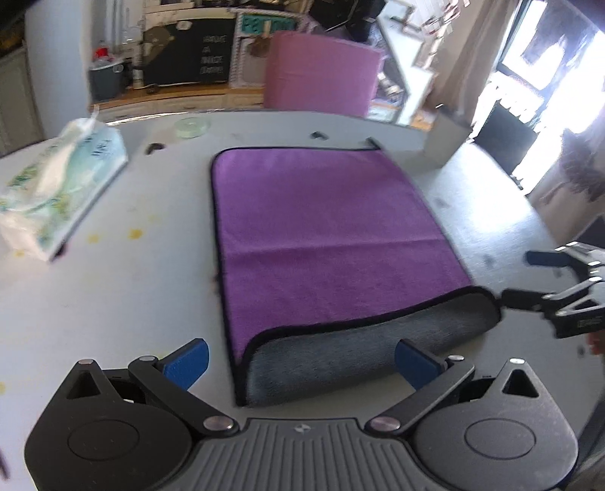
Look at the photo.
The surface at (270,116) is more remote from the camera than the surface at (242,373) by 25 cm.
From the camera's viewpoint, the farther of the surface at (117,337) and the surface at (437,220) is the surface at (437,220).
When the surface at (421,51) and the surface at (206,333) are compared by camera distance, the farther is the surface at (421,51).
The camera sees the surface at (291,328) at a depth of 21 cm.
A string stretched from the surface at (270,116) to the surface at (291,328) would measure 39 cm.
